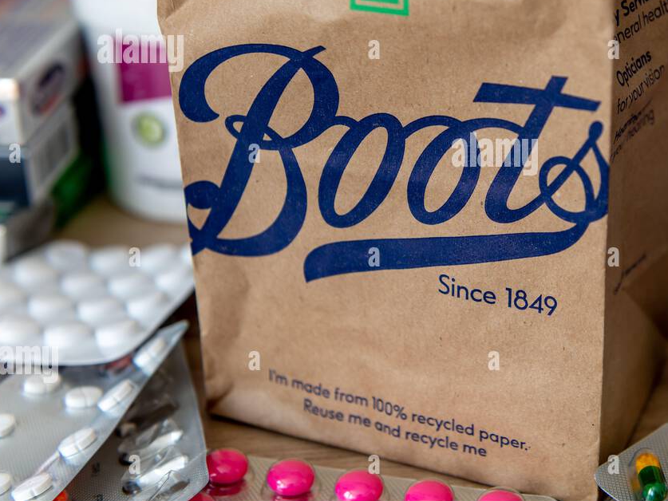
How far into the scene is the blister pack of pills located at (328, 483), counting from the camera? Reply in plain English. It's roughly 392 mm from the lens.
